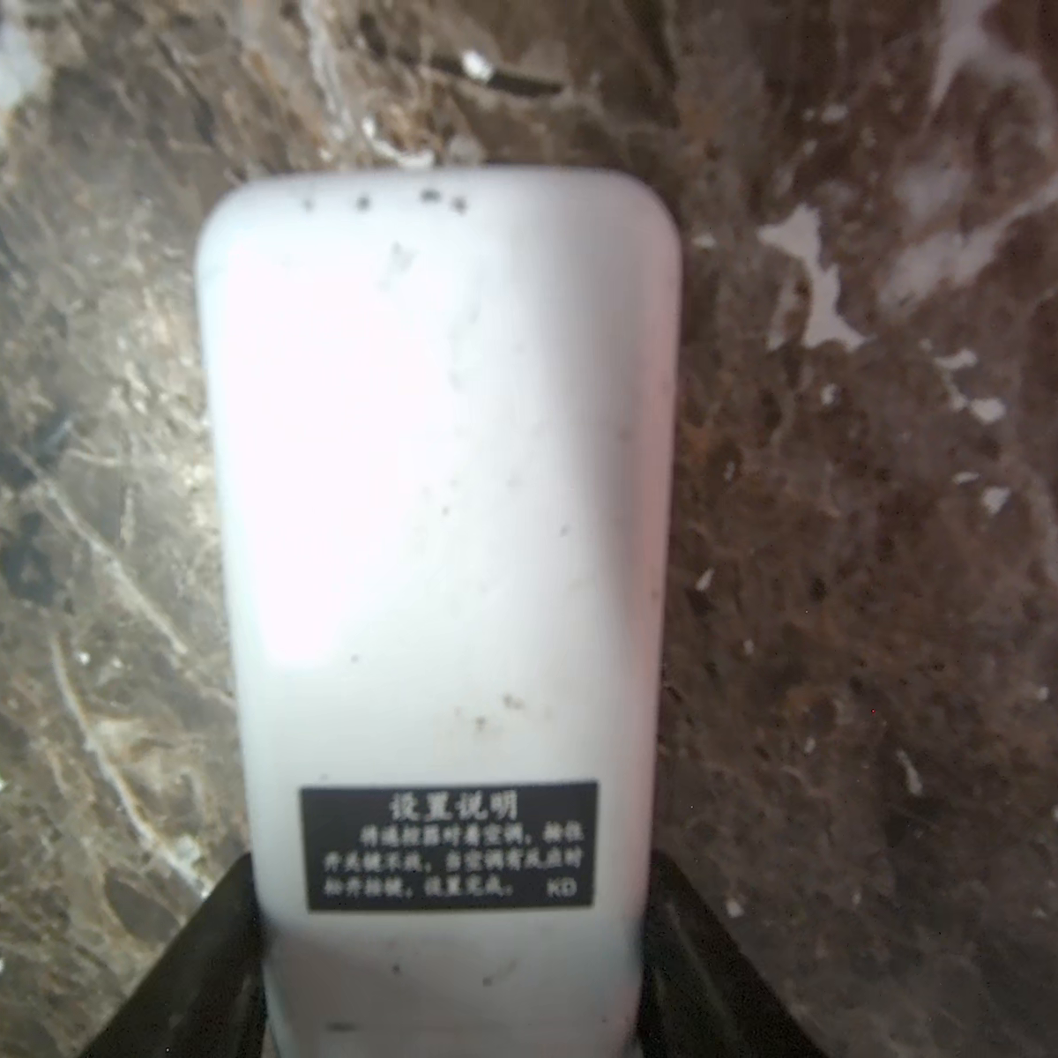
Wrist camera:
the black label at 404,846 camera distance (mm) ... 70
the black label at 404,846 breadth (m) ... 0.015
